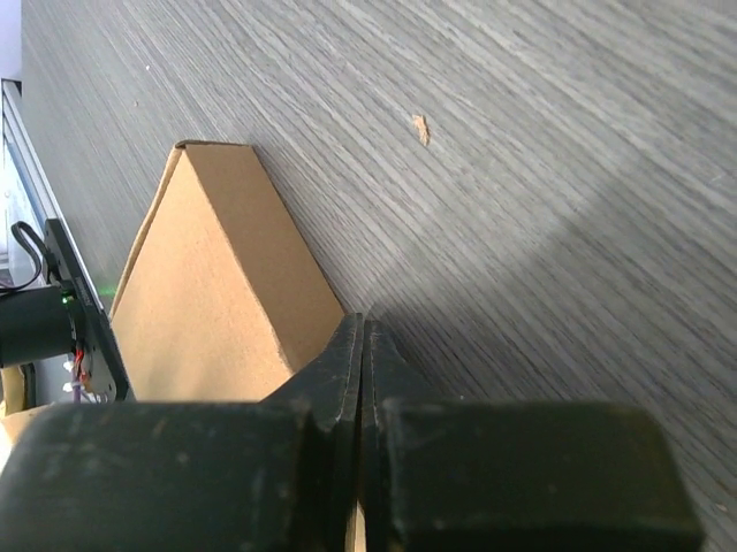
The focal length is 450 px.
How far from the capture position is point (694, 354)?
0.301 feet

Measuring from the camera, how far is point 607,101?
0.096 m

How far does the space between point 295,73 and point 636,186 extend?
12.1cm

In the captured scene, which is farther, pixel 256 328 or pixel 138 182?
pixel 138 182

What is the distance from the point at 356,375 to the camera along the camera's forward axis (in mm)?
95

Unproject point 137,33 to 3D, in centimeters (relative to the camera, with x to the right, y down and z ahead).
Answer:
(-13.0, -13.5, 25.0)

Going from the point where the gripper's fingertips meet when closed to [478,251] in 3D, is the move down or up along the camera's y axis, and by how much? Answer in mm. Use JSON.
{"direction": "up", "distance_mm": 25}

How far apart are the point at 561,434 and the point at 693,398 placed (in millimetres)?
82

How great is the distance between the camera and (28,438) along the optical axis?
33mm

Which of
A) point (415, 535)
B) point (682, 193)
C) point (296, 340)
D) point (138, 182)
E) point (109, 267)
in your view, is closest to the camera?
point (415, 535)

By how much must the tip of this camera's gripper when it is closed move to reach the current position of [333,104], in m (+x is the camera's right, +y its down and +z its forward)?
(-0.010, -0.076, 0.003)

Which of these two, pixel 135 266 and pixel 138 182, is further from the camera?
pixel 138 182

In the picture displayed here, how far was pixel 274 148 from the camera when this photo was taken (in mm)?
178

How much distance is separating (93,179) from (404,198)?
12.06 inches

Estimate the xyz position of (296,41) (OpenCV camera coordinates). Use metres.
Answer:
(-0.026, -0.084, 0.160)

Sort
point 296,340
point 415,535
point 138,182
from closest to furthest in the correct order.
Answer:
1. point 415,535
2. point 296,340
3. point 138,182

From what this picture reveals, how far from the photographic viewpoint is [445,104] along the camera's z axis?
0.403 feet

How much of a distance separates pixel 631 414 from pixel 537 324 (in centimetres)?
8.3

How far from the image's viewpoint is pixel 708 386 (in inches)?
3.58

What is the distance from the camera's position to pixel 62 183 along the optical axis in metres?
0.404

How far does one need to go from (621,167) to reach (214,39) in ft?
0.583

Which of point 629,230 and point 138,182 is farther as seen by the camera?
point 138,182

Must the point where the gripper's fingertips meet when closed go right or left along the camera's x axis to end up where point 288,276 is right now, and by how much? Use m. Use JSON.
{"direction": "left", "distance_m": 0.025}

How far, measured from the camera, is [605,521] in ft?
0.095

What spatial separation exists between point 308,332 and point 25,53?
472 millimetres

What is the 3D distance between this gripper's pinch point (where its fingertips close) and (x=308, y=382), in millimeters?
61

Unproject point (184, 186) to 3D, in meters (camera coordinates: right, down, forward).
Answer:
(-0.067, -0.032, 0.162)
